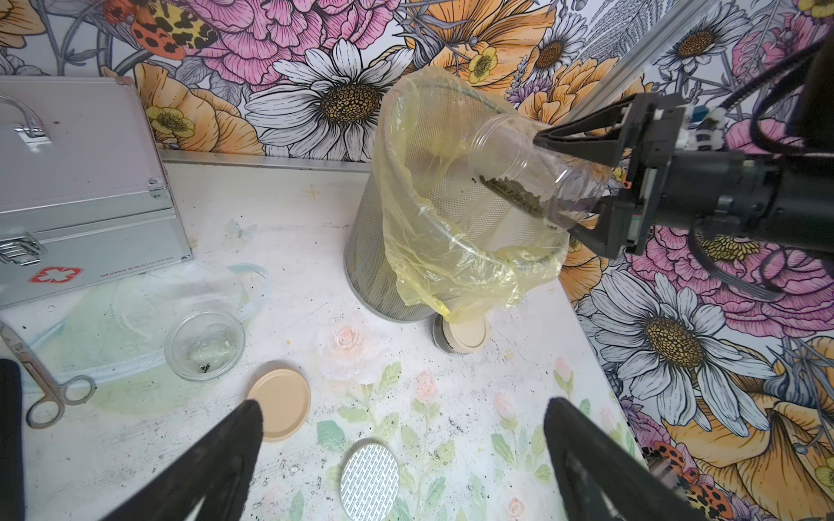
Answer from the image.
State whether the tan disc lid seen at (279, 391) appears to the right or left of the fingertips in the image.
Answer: left
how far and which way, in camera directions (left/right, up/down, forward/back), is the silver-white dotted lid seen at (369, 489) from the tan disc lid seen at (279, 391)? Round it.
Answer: right 12 cm, down 12 cm and back 0 cm
